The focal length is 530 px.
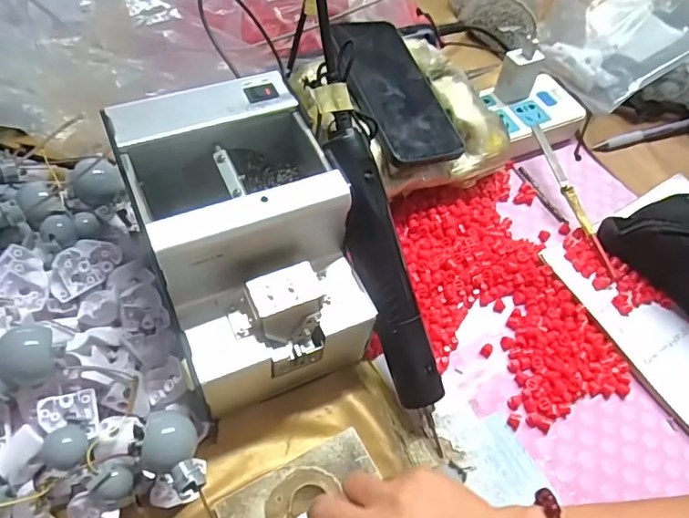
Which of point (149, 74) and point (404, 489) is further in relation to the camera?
point (149, 74)

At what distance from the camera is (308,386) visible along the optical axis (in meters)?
0.410

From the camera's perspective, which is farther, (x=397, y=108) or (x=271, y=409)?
(x=397, y=108)

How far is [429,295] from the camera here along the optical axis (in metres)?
0.457

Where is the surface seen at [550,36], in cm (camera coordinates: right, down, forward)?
(27.5, -29.5, 70.6)

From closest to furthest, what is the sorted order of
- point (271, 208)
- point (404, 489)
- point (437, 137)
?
1. point (404, 489)
2. point (271, 208)
3. point (437, 137)

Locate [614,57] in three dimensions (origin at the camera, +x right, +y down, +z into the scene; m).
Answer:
(0.340, -0.253, 0.668)

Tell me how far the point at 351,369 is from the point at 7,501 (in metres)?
0.235

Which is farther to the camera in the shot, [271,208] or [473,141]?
[473,141]

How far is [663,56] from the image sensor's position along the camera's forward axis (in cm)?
63.3

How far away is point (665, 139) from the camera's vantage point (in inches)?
25.01

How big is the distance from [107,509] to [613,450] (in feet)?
1.181

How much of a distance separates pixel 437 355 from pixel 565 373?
10.4 cm

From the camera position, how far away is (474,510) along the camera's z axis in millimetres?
274

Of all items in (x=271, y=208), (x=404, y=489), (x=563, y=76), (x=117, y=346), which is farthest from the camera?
(x=563, y=76)

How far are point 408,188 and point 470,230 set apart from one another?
0.238 ft

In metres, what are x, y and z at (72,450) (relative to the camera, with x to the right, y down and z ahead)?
(-0.162, 0.114, 0.316)

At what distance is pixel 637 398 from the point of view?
43.1cm

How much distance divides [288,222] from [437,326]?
0.173 metres

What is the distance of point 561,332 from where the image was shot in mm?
449

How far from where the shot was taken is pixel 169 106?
363 mm

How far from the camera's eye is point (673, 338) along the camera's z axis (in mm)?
469

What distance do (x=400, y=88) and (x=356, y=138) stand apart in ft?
0.493
